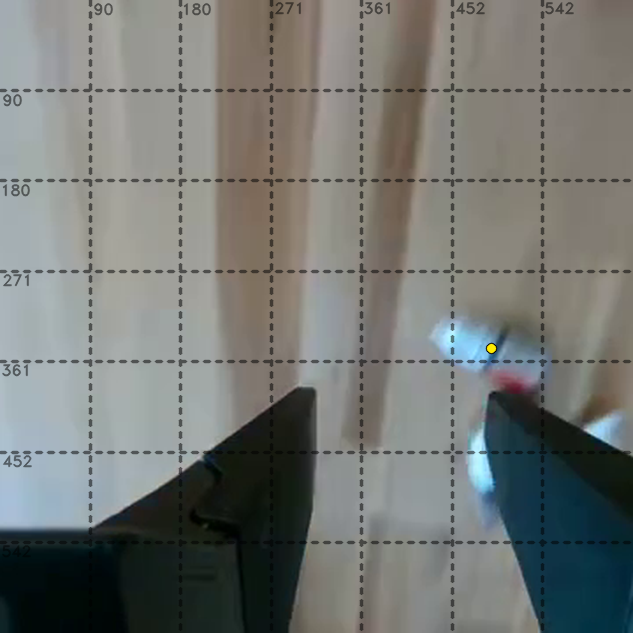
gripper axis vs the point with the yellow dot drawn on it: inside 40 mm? no
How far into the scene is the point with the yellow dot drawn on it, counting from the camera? about 245 mm
